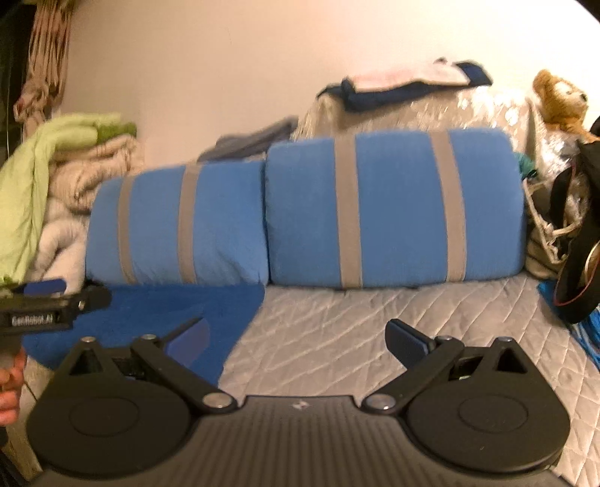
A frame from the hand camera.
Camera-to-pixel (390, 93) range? 21.8 inches
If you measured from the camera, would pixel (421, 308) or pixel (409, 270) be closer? Pixel (421, 308)
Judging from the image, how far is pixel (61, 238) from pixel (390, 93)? 36.6 inches
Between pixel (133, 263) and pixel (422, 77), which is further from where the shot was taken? Pixel (133, 263)
